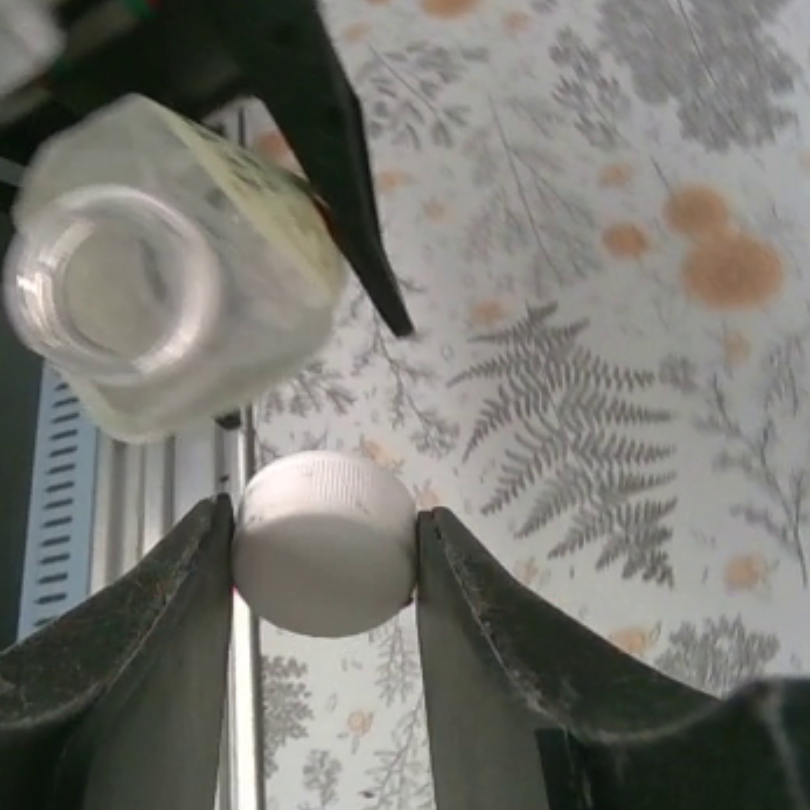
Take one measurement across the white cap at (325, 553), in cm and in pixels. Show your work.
Real size ≈ 3.1 cm
Endpoints: (325, 451), (325, 638)
Size in pixels = 638 - 451 = 187 px
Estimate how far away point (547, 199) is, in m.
0.506
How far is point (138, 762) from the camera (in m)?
0.077
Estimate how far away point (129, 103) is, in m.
0.169
